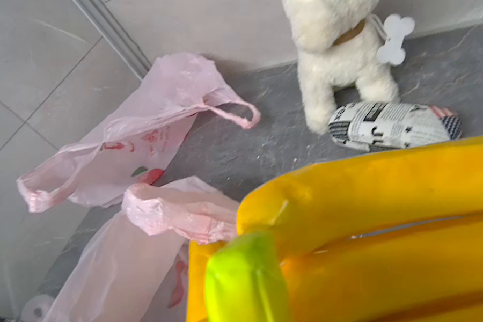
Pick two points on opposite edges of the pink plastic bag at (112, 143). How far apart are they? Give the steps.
True span ≈ 34.4 cm
Edge pixels: (22, 195), (224, 81)
Span in pixels = √((224 - 22)² + (195 - 81)²) = 232 px
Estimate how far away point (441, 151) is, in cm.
11.7
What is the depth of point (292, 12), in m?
0.396
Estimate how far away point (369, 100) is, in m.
0.480
